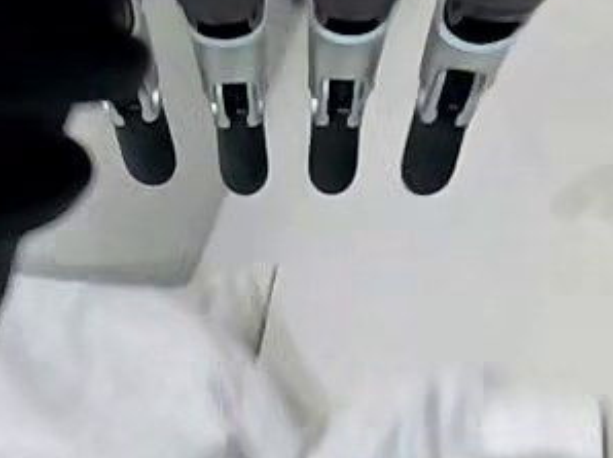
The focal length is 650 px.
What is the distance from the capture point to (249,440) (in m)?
0.427

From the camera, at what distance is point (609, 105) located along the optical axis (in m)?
0.369

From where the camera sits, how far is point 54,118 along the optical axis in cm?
6.0

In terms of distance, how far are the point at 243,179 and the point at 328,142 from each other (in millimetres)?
28

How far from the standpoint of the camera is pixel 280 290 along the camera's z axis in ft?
1.710

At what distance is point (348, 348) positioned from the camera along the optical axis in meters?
0.435

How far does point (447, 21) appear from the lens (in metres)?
0.129

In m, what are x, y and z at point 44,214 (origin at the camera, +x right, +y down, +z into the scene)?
(-0.025, -0.001, 0.061)

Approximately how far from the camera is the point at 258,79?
0.165 m

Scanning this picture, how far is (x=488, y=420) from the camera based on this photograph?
12.51 inches

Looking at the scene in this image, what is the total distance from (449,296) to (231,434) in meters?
0.177

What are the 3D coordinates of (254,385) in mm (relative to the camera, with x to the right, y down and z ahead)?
(-37, 112, 454)

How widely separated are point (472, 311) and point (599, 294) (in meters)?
0.067

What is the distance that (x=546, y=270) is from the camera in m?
0.350

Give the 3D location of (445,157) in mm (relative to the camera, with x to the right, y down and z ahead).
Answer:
(36, -18, 174)
